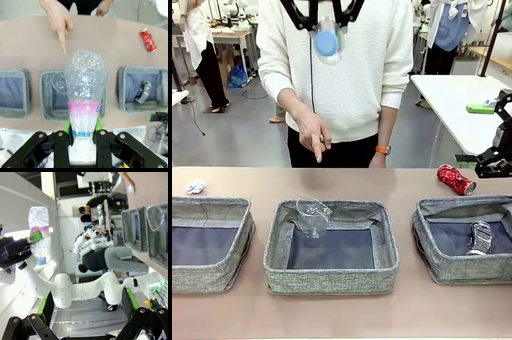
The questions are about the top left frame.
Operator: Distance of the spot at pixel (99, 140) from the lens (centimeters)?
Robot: 10.0 centimeters
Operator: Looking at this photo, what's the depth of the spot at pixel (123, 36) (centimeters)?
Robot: 61.7 centimeters
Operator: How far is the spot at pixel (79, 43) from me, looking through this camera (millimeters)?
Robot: 596 millimeters
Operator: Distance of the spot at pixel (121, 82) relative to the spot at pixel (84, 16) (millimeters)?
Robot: 376 millimeters
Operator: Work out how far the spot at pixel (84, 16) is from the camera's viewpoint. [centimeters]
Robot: 58.4 centimeters
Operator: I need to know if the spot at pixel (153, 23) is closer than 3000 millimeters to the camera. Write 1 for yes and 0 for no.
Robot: 1
